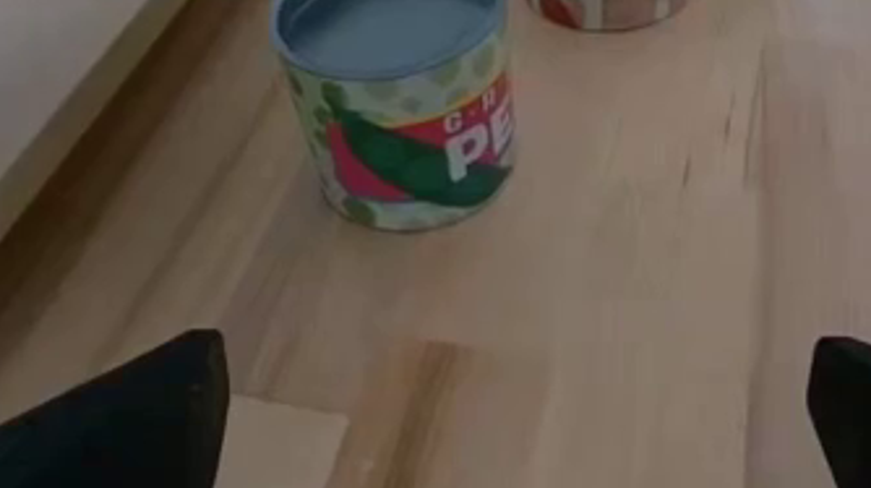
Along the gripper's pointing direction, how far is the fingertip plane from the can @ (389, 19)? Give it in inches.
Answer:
around 5.7 inches
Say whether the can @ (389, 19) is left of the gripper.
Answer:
yep
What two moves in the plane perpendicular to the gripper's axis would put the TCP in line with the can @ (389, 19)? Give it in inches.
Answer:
1.2 inches to the left; 1.3 inches up
